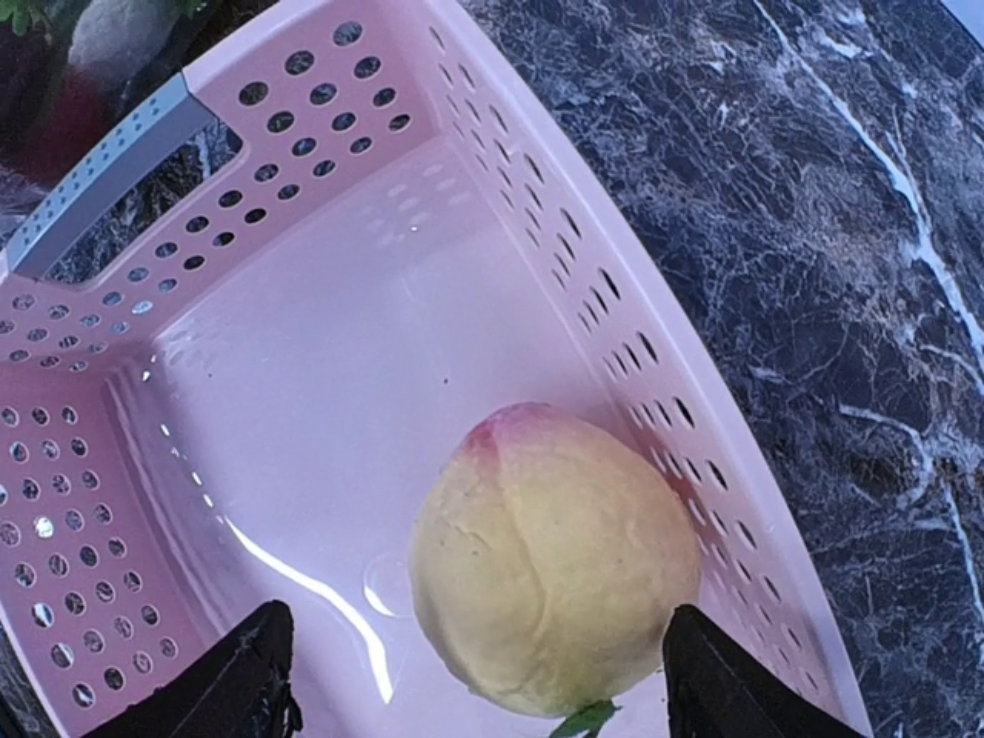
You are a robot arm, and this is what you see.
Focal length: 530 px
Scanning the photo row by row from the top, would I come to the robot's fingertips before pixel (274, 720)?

Yes

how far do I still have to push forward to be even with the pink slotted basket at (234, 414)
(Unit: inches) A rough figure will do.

4 in

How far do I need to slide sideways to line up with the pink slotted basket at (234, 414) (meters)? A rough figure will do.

Left: 0.09 m

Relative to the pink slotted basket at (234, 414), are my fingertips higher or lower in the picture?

Lower

